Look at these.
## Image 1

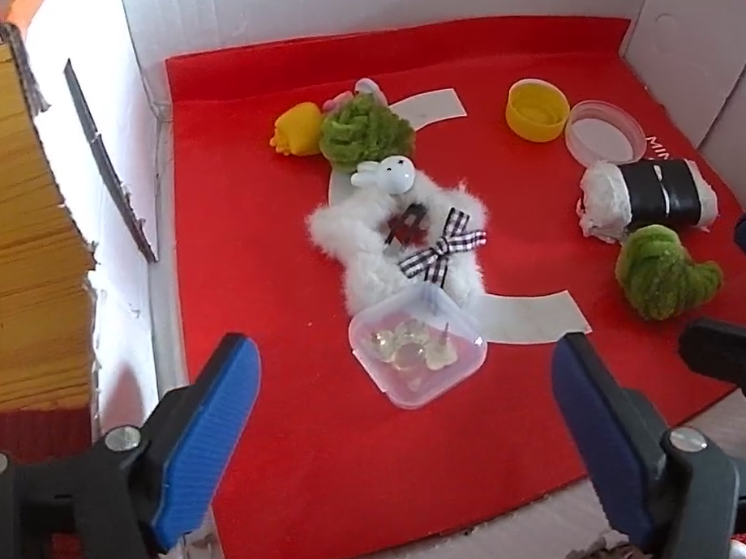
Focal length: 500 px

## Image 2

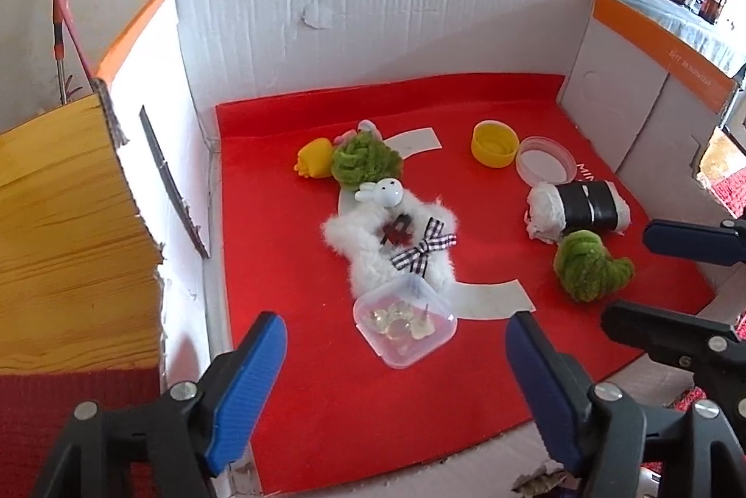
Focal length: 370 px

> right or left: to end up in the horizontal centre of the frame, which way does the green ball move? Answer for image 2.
Left
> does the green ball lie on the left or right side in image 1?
Right
